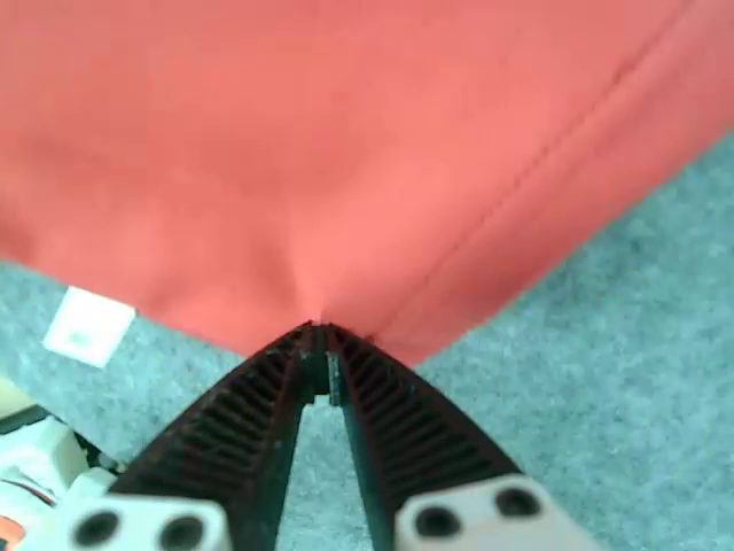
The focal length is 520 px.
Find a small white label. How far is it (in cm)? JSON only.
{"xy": [87, 325], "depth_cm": 16.8}
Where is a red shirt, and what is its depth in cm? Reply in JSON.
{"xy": [345, 150], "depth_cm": 12.7}
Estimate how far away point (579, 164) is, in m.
0.122
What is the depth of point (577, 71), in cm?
11.3
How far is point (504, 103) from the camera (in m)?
0.118
